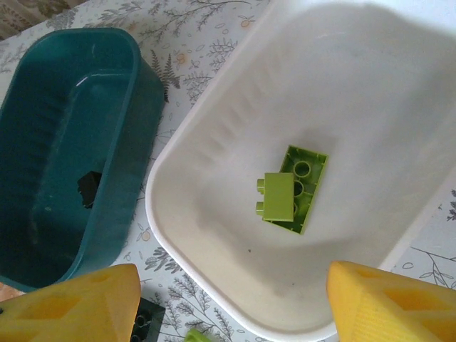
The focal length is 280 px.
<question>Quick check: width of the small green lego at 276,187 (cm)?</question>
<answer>1.9cm</answer>
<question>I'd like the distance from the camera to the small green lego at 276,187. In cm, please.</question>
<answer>18.5cm</answer>
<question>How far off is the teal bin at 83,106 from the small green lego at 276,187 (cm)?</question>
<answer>27.5cm</answer>
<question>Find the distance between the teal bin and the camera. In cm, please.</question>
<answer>33.8cm</answer>
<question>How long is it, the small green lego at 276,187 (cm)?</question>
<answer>3.1cm</answer>
